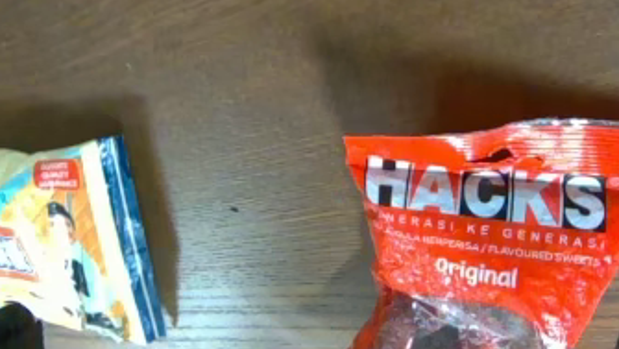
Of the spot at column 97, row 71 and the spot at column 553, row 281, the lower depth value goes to the spot at column 553, row 281.
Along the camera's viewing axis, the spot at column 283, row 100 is 10.9in out.
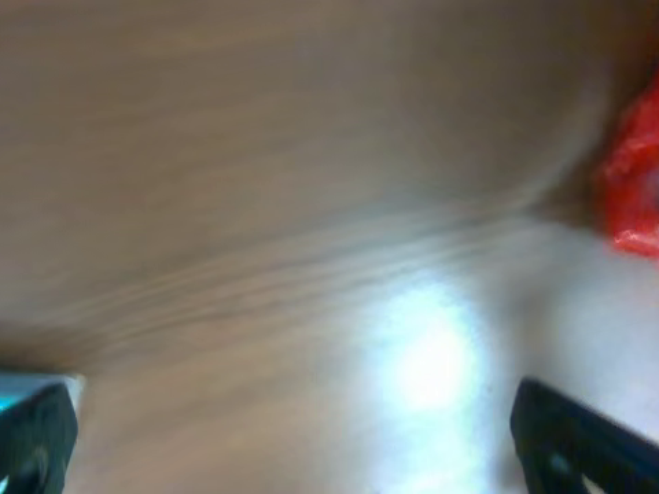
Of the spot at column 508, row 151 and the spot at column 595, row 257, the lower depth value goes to the spot at column 508, row 151.
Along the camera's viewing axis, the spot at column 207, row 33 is 7.8in out.
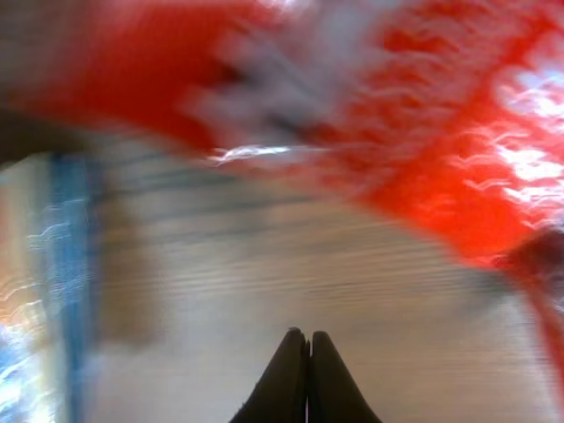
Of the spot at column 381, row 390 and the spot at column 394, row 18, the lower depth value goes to the spot at column 394, row 18.
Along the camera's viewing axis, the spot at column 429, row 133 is 3.5in out.
